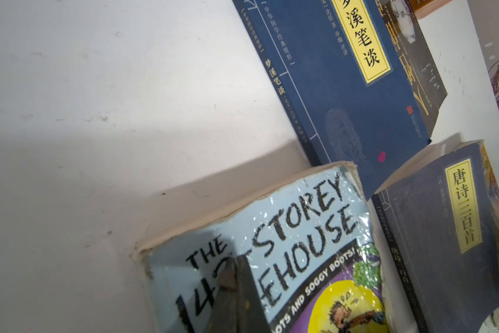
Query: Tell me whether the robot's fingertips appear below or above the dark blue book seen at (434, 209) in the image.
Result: below
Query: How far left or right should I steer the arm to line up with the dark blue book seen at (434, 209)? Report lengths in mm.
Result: 206 mm to the right
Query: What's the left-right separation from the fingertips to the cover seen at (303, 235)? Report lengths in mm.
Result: 38 mm to the right
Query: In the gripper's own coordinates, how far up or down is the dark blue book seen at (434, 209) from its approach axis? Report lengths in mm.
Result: 52 mm down
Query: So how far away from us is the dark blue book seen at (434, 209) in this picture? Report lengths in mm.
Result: 203 mm
